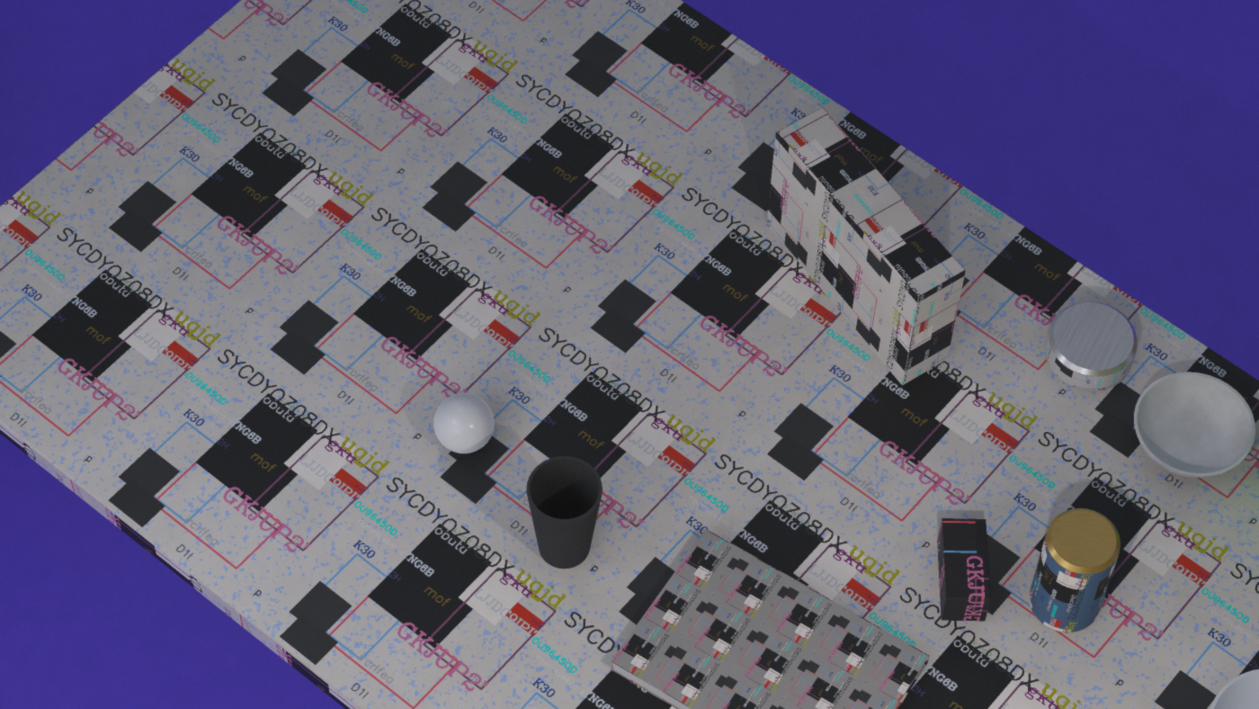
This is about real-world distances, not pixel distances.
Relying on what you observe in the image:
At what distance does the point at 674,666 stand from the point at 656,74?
682mm

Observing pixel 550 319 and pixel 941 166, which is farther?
pixel 941 166

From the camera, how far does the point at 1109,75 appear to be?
3.837m

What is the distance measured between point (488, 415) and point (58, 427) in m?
0.411

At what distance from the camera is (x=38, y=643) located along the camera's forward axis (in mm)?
3375

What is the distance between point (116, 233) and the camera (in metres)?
2.939

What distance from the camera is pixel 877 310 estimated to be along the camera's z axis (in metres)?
2.826

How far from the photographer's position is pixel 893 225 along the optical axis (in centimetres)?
277.3

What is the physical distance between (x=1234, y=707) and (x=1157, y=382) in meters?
0.331

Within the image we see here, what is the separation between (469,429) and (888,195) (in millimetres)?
449

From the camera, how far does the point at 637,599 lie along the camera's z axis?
273.3 cm

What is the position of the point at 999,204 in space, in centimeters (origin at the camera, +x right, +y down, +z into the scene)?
(46.3, -18.7, 372.5)

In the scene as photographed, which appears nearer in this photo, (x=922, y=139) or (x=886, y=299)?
(x=886, y=299)

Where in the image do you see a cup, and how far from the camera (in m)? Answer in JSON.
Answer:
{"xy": [564, 508], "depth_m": 2.749}

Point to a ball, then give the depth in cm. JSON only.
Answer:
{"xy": [463, 423], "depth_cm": 276.8}

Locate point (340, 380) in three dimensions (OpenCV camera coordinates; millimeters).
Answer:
(-277, 25, 2853)

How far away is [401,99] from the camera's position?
3.033 meters

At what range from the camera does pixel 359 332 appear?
113.47 inches
